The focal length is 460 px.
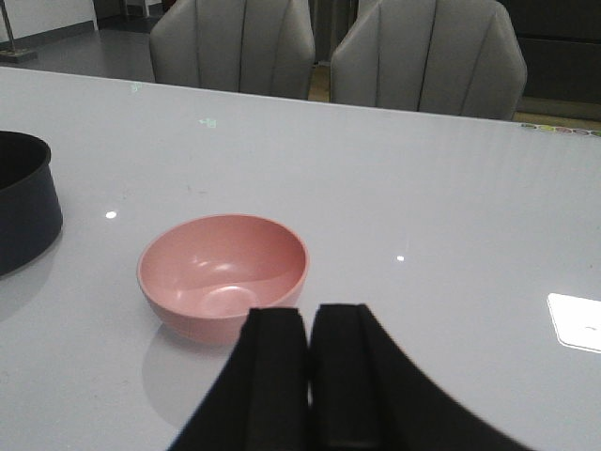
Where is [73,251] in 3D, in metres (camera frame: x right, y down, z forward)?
(-0.224, 0.037, 0.466)

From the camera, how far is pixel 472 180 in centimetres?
62.8

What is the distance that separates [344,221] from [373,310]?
146 millimetres

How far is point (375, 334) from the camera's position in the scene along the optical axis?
0.332 ft

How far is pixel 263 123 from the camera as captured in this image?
781mm

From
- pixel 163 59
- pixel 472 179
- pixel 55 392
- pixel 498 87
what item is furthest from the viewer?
pixel 163 59

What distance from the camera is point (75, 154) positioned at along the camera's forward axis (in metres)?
0.66

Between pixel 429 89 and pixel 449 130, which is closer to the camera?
pixel 449 130

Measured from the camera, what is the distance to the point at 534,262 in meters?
0.48

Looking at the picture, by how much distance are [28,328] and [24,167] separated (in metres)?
0.21

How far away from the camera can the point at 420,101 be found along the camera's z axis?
125.5cm

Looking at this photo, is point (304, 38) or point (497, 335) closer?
point (497, 335)

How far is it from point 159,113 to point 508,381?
0.68 metres

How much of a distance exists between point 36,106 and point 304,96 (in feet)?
2.17

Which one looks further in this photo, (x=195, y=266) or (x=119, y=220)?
(x=119, y=220)

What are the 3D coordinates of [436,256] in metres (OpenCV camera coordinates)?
(0.144, 0.043, 0.480)

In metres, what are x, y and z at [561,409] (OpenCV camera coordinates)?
(0.187, 0.138, 0.331)

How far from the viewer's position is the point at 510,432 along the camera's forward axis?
314mm

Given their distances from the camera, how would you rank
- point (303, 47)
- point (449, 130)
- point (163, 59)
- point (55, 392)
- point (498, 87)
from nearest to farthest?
point (55, 392), point (449, 130), point (498, 87), point (303, 47), point (163, 59)

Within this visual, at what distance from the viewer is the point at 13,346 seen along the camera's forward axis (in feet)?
1.19

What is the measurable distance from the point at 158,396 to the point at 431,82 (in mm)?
1112

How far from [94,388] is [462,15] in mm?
1175

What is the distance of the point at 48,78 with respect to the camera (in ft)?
3.12
